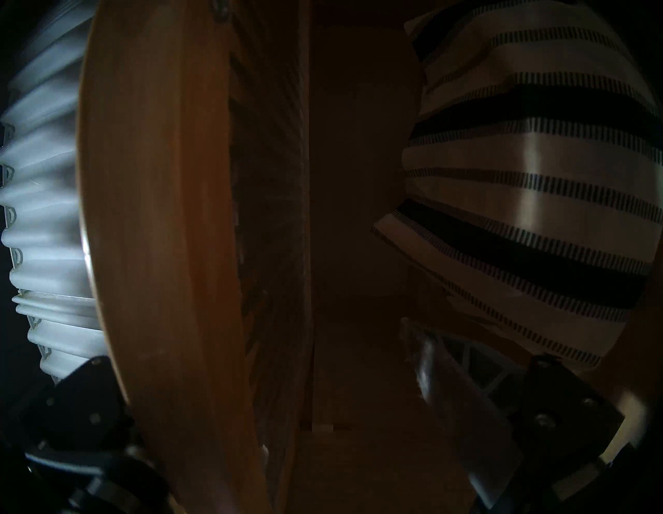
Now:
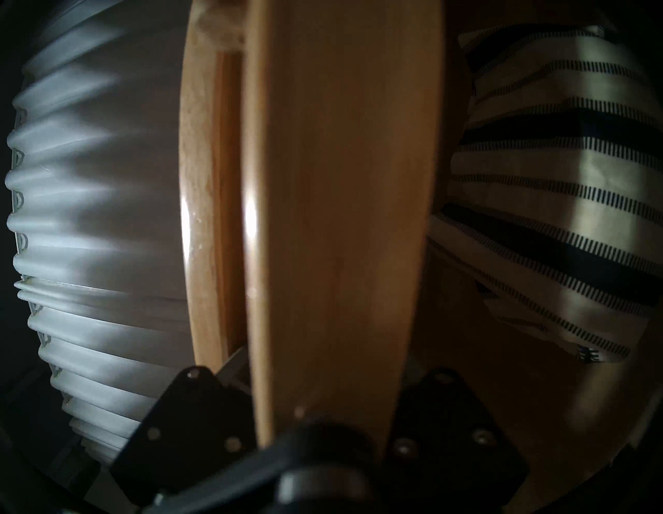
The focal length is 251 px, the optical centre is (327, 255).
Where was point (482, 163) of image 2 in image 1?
[430, 157]
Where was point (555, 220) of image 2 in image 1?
[500, 215]
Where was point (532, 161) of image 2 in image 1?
[476, 151]
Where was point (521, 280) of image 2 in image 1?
[469, 280]
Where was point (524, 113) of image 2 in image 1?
[468, 99]
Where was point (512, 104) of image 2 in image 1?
[458, 90]
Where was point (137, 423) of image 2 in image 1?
hidden
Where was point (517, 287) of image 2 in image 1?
[466, 287]
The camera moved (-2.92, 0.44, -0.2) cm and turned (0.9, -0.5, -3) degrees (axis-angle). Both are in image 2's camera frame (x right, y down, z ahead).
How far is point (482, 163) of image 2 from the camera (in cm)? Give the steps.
Same point in image 1: (430, 157)
Lens distortion: too large to triangulate
Depth by eye ≈ 13.8 cm
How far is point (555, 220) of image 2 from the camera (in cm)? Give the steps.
Same point in image 1: (500, 215)
Lens distortion: too large to triangulate
Depth by eye ≈ 9.4 cm
